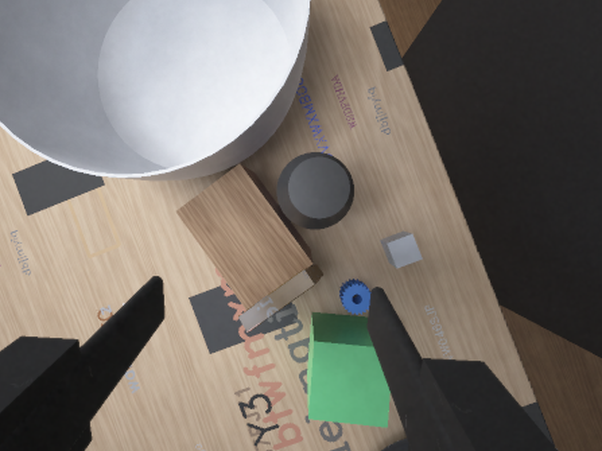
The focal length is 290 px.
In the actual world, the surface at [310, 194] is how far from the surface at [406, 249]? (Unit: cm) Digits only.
15
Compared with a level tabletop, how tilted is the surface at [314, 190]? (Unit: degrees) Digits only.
0
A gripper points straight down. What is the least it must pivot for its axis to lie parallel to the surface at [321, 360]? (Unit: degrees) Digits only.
90
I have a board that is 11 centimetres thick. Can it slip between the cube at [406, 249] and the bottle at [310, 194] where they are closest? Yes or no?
no
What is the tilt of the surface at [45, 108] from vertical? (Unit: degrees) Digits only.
5
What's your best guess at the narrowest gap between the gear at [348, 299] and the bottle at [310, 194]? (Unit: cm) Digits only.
6
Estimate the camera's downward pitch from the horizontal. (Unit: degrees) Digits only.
85
